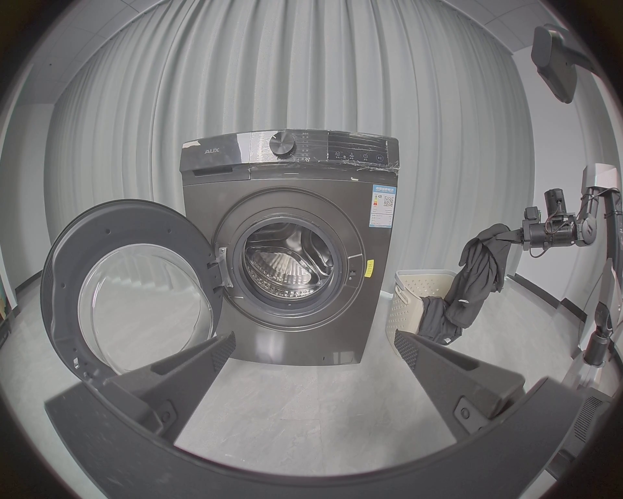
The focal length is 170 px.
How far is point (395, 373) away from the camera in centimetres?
58.1

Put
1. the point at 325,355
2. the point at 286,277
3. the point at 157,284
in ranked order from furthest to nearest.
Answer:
the point at 286,277 > the point at 325,355 > the point at 157,284

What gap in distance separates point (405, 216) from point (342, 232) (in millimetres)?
747

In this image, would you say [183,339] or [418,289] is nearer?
[183,339]

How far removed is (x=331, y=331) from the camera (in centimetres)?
55.5

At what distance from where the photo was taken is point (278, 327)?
0.548 m

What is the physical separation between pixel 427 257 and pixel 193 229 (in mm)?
1390

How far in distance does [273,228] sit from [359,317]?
1.611 ft

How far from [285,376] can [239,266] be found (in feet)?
1.624

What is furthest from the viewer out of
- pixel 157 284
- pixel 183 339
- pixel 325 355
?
pixel 325 355

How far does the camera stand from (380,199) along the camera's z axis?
16.08 inches

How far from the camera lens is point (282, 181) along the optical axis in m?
0.393

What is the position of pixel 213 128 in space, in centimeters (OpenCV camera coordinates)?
(-56.3, -70.3, 76.4)

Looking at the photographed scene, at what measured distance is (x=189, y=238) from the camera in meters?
0.349

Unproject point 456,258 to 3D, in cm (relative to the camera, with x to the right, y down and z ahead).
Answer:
(115.8, 7.3, 108.7)

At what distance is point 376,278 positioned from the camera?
1.596 ft

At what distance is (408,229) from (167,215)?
1156 mm

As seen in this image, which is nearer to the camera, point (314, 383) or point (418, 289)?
point (314, 383)

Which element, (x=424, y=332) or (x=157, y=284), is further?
(x=424, y=332)

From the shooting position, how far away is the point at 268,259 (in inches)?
30.36

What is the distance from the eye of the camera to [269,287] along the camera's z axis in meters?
0.635

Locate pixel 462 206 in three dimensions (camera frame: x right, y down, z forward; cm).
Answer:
(113.3, -32.1, 97.5)

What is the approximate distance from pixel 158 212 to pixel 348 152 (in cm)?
44.3
